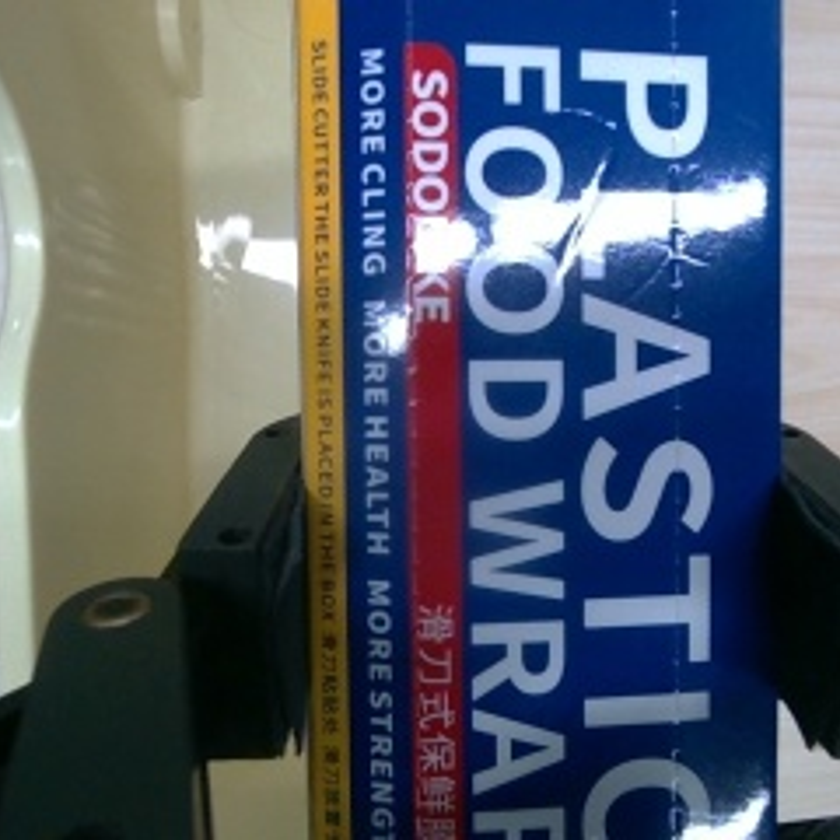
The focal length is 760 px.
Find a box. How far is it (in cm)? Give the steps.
Pixel: (537, 134)
Opposite edges: (306, 420), (775, 420)
Span in the image = 775 - 306 = 469 px
Physical span ≈ 5.3 cm
Distance from the camera = focal length * physical span / span in the image = 760 * 5.3 / 469 = 8.6 cm
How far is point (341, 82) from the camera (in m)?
0.08
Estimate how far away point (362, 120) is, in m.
0.08
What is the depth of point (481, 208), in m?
0.08
